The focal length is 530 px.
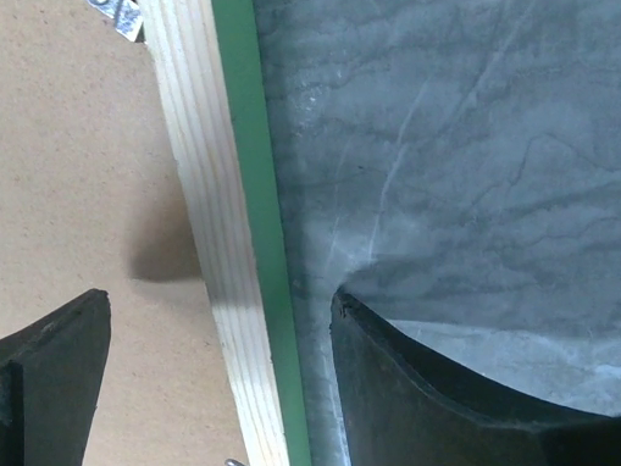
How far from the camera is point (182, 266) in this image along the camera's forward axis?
0.149m

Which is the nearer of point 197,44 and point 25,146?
point 197,44

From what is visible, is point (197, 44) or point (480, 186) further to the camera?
point (480, 186)

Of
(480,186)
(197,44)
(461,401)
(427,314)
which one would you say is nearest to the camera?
(461,401)

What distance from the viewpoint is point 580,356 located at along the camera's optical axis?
14.4 cm

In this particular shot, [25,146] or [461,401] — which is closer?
[461,401]

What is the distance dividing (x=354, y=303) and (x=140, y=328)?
3.04 inches

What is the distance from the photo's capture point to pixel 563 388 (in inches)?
6.00

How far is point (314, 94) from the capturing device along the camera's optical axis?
0.119 m

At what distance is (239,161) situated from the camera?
0.115m

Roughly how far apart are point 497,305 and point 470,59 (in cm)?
6.4

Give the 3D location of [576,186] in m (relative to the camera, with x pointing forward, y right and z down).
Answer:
(0.118, 0.054, -0.010)

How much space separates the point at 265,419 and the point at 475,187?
94 millimetres

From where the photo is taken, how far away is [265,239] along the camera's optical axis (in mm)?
132

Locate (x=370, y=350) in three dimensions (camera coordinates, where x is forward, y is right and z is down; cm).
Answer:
(10.6, 1.1, 2.3)

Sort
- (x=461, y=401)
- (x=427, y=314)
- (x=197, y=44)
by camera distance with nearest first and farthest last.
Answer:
1. (x=461, y=401)
2. (x=197, y=44)
3. (x=427, y=314)

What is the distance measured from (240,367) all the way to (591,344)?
9.1 cm

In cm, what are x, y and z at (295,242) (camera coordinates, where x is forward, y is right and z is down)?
(14.5, -0.4, 0.2)

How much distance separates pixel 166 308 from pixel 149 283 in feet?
0.033

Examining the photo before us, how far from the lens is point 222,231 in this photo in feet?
0.414

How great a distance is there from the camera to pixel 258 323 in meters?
0.140

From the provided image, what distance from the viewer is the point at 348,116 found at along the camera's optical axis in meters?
0.120
